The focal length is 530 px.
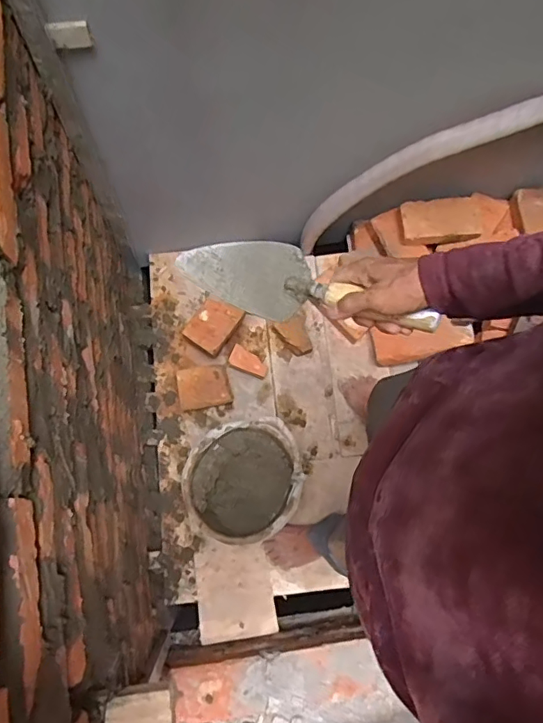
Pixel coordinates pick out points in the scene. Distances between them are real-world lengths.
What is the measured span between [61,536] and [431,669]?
441 millimetres

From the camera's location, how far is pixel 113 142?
989mm

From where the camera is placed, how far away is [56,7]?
0.718 metres

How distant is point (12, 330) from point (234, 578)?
0.890 metres

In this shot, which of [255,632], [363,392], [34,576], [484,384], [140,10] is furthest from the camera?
[363,392]

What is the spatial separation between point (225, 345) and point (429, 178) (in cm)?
63.4

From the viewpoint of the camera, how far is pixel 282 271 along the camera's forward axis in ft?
2.044

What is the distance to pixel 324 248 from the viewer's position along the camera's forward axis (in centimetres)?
151.3

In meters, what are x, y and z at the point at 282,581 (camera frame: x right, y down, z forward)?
(0.023, 0.507, 1.226)

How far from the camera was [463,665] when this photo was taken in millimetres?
253

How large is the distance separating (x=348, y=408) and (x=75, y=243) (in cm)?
77.3

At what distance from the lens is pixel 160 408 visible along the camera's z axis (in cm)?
132.4

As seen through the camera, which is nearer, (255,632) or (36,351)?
(36,351)

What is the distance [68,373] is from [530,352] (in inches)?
22.47

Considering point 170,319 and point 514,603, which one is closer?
point 514,603

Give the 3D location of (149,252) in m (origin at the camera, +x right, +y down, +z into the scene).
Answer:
(-0.325, -0.288, 1.392)

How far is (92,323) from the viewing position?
92.7 centimetres

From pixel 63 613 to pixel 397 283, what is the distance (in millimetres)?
476

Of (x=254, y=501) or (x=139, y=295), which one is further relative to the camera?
(x=139, y=295)

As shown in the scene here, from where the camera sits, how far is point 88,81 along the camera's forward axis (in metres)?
0.833

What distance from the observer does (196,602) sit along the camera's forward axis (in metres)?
1.203

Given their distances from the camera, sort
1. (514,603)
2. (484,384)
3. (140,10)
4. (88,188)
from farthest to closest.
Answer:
(88,188) → (140,10) → (484,384) → (514,603)

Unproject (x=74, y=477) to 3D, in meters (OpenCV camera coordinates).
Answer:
(-0.248, 0.144, 0.654)
